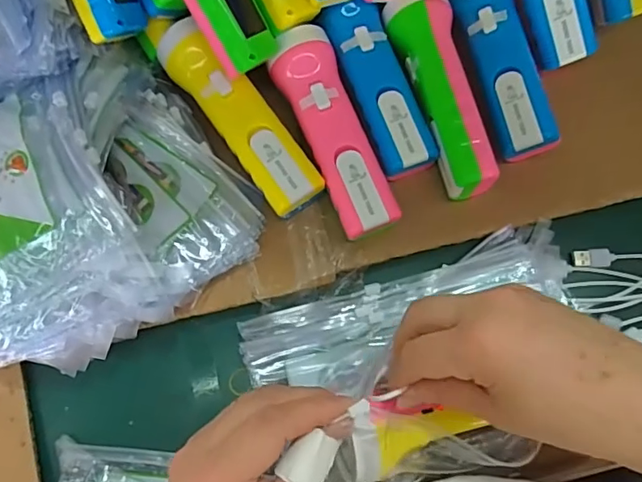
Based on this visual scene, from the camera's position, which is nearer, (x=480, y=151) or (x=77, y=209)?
(x=77, y=209)

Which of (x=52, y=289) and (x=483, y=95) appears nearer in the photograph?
(x=52, y=289)

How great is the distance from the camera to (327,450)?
0.255 meters

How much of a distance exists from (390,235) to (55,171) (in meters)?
0.236

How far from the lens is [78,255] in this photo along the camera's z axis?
1.080ft

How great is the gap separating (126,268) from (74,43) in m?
0.161

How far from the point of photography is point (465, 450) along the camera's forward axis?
0.981ft

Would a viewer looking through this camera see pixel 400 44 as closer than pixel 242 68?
No

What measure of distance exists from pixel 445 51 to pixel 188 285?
0.841 ft

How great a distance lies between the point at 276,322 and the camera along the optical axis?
384 millimetres

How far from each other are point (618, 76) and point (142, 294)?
0.395 metres

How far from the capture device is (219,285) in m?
0.382

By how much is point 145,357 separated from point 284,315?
114mm

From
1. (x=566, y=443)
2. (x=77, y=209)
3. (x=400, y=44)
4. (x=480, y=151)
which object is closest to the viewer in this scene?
(x=566, y=443)

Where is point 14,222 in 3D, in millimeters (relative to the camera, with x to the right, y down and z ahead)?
(-201, -12, 337)

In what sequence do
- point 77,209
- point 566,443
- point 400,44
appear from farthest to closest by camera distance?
point 400,44 > point 77,209 > point 566,443

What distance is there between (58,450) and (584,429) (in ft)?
1.169

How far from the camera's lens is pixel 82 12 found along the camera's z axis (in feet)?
1.142

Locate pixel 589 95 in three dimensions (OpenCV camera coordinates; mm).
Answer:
(212, -116, 407)

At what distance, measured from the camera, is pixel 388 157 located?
1.243ft

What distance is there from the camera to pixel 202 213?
0.369 metres

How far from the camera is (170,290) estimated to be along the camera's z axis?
353 mm

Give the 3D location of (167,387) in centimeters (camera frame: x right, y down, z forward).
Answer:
(-11.9, 11.4, 39.8)
